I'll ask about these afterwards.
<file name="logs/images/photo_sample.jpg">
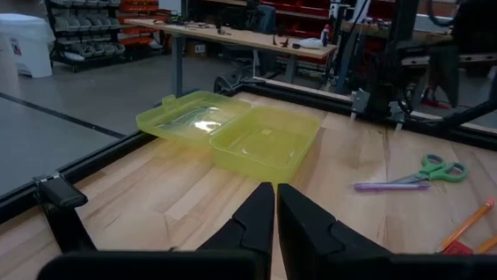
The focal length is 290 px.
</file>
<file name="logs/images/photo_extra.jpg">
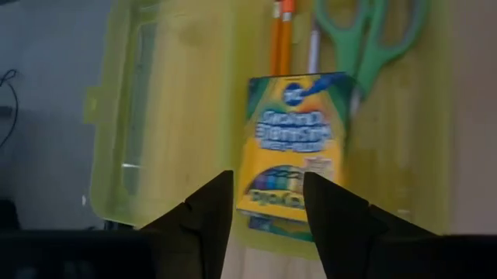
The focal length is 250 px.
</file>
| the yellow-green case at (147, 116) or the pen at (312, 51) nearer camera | The pen. |
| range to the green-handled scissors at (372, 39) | 17 centimetres. |
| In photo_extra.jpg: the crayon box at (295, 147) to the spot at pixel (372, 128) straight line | 6 centimetres. |
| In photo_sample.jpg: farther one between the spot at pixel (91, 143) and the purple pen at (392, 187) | The spot at pixel (91, 143). |
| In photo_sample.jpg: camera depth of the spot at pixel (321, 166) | 48 centimetres. |
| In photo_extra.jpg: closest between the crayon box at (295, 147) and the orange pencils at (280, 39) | The crayon box. |
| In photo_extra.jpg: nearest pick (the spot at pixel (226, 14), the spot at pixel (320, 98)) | The spot at pixel (320, 98). |
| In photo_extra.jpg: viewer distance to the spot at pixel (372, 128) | 18 centimetres. |
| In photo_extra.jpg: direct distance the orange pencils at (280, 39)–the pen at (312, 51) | 3 centimetres. |
